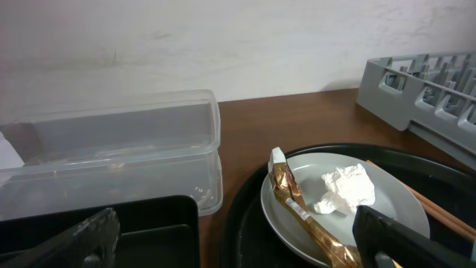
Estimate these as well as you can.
**Does reaching the round black tray at 253,249 mean moving the hand left or right?**
right

**how far the plate at 397,204 from gripper fingers
(in centimeters) A rough figure will do. Leave out the unit.**
30

**Determine, in the wrist camera frame, whether the TCP must shift up or down to point straight at the round black tray at 253,249.**
down

**Approach-axis distance from fingertips to the round black tray at 253,249, please. (in centimeters) A rough figure will do. Leave out the unit.**
11

